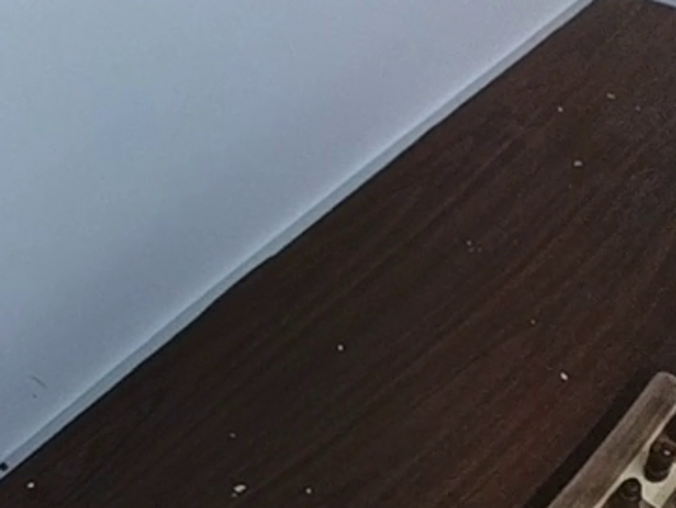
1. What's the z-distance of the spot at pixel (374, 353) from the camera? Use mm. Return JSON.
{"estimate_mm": 491}
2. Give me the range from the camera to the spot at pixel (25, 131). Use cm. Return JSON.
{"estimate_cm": 43.2}
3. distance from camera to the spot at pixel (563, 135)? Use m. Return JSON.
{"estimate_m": 0.594}
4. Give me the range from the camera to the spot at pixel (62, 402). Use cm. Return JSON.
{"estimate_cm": 55.6}
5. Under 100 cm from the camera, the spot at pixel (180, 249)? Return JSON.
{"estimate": true}
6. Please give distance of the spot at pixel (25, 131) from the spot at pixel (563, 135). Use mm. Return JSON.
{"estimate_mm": 489}
